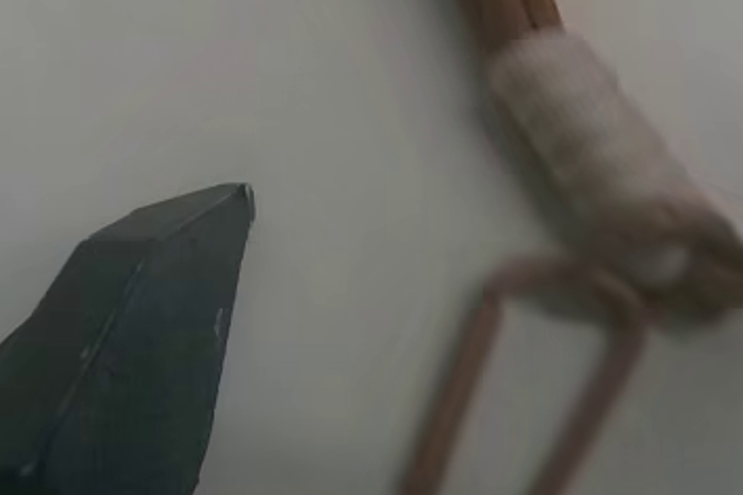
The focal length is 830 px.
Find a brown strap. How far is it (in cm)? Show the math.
Position in the image: (536, 275)
Edge pixels: (438, 393), (577, 463)
Apparent size = sqrt((577 - 438)^2 + (463 - 393)^2) = 156 px
Real size ≈ 1.8 cm
Depth = focal length * real size / apparent size = 830 * 1.8 / 156 = 9.6 cm
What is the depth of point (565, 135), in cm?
10.6
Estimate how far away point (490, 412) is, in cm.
9.9
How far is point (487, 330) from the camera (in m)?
0.102
